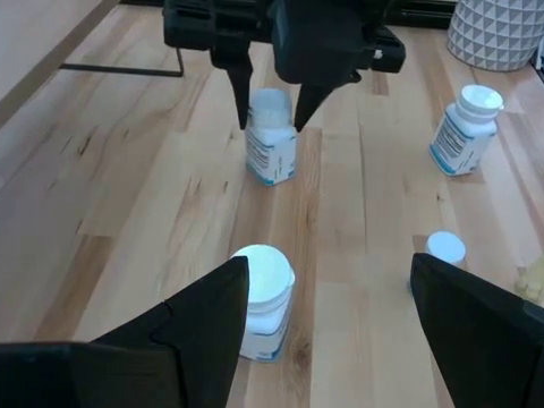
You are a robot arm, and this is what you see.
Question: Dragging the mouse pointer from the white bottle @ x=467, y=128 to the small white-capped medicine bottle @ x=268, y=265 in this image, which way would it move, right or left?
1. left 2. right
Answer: 1.

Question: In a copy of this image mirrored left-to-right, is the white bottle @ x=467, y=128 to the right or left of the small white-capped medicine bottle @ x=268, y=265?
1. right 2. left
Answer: 2.

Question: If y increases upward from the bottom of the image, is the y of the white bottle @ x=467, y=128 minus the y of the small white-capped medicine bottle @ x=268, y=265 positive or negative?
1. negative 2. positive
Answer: 2.

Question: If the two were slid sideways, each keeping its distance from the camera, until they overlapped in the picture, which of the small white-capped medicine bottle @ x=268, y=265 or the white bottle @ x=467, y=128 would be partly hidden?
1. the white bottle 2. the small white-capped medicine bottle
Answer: 1.

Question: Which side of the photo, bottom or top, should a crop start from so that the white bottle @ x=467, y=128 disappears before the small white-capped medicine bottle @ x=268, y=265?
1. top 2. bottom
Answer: 1.

